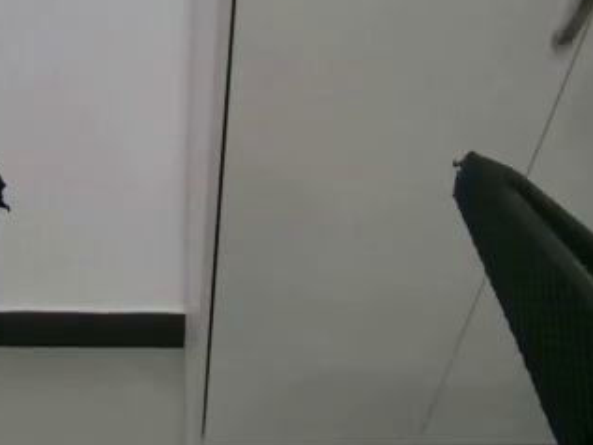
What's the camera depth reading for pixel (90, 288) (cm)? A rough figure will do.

About 81 cm.

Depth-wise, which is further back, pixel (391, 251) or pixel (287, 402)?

Pixel (287, 402).

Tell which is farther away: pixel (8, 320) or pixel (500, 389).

Pixel (8, 320).

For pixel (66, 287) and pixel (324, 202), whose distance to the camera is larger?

Pixel (66, 287).

